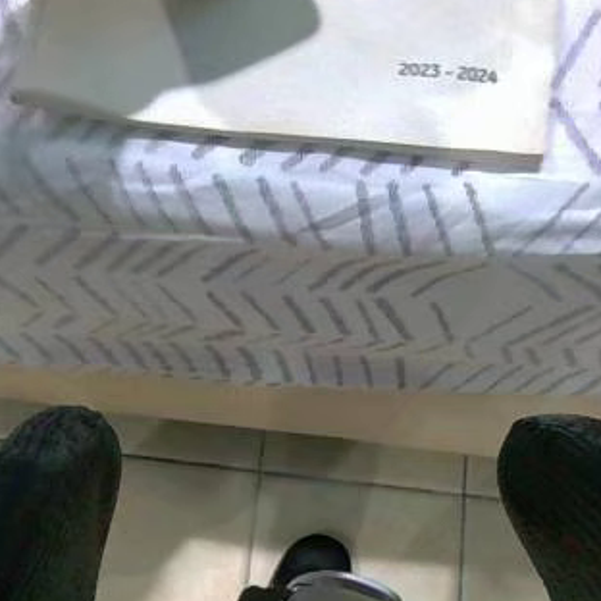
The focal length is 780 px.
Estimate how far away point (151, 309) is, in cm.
40.7
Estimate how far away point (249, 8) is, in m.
0.285
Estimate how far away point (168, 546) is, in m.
0.689
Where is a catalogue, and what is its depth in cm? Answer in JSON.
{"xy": [305, 39], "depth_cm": 28.2}
